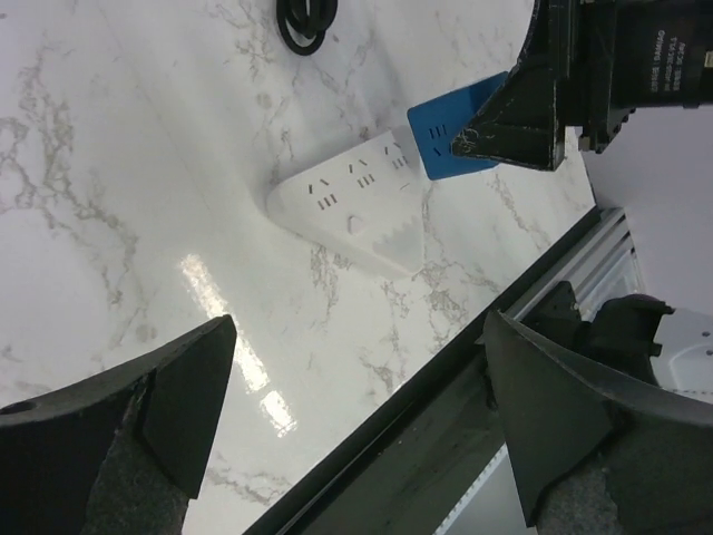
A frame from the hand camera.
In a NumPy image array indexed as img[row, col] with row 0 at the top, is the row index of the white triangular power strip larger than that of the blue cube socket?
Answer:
Yes
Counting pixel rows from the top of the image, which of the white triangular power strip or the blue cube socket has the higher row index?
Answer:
The white triangular power strip
